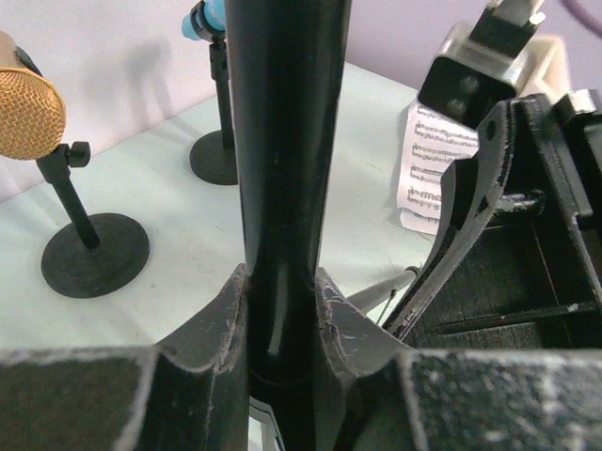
Operator: Suppose the gripper picks items starting from the bottom of the frame and working up. Which of the tan microphone @ (12, 102) or the light-blue microphone @ (214, 23) does it pick second?
Robot: The light-blue microphone.
Operator: To push the light-blue microphone @ (214, 23) away from the tan microphone @ (12, 102), should I put my hand on the right or left side of the light-blue microphone @ (214, 23), as seen from the camera?
Robot: Left.
Operator: If the tan microphone @ (12, 102) tows the light-blue microphone @ (214, 23) behind it, which way is the pair heading in the image, right or left?
Robot: Left.
Operator: Which way, left or right, should the robot turn its wrist to bring the round-based holder @ (87, 272) to the middle of the picture?
Robot: Left.
Operator: To make the light-blue microphone @ (214, 23) as far from the camera as the tan microphone @ (12, 102), which way would the light-blue microphone @ (214, 23) need to move, toward the camera or away from the camera?
Robot: Toward the camera.
Operator: Suppose a leash fixed at the camera lets a toy go as far as the light-blue microphone @ (214, 23) at most. Could the toy get to the tan microphone @ (12, 102)?
Robot: Yes.
